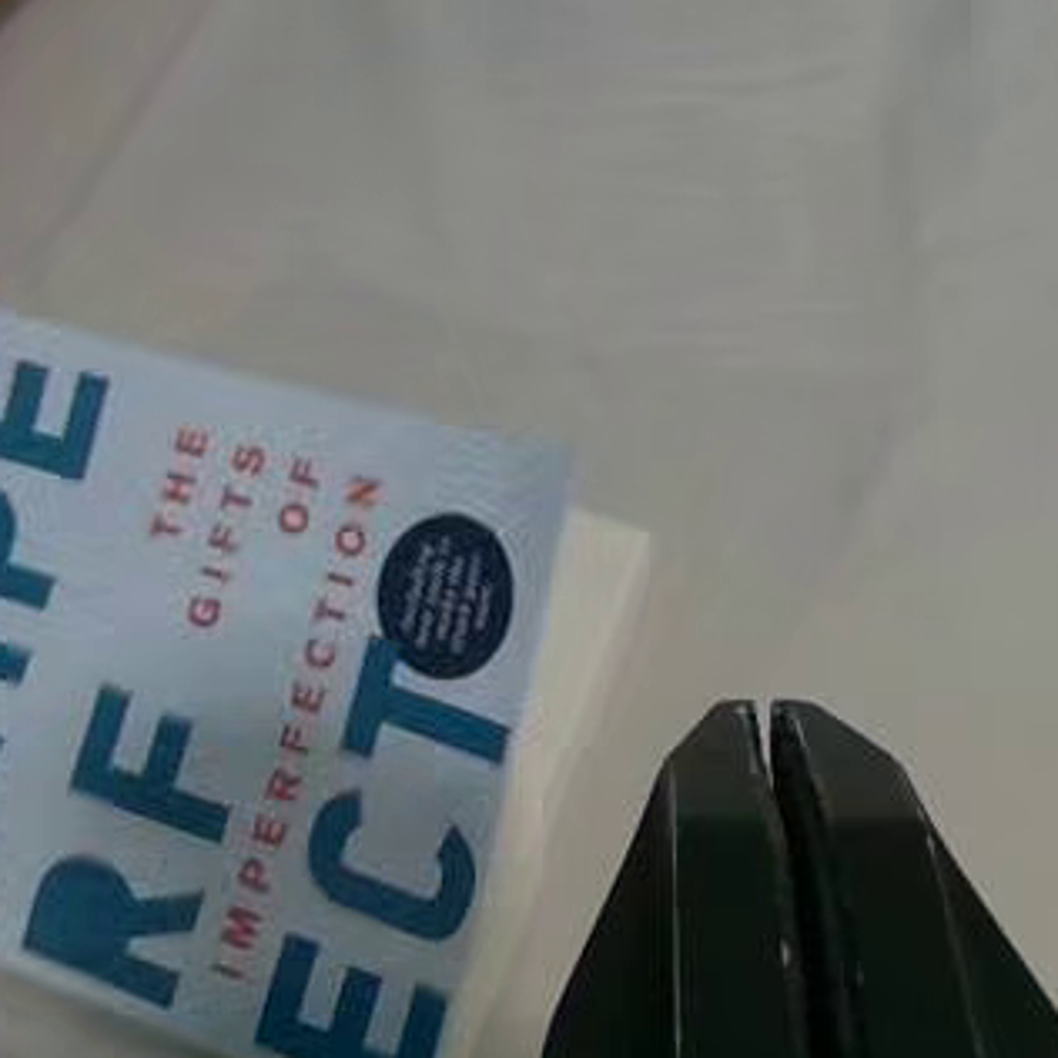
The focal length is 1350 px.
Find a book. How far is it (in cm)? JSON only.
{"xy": [138, 654], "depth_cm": 30.6}
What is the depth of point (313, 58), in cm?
44.6
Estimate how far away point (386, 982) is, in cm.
28.7
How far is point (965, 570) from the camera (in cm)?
33.9
